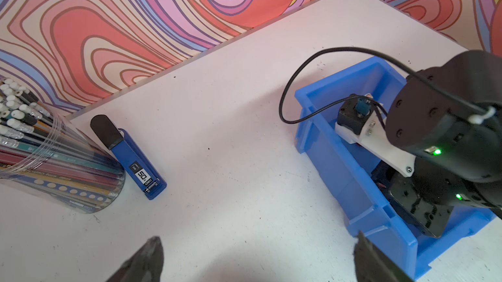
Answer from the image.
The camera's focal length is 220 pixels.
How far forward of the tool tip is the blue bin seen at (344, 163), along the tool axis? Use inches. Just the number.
5.9
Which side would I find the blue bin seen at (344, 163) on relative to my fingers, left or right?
right
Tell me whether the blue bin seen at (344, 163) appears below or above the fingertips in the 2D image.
above
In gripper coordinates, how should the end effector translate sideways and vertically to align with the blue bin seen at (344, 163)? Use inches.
right 4.1, down 2.6
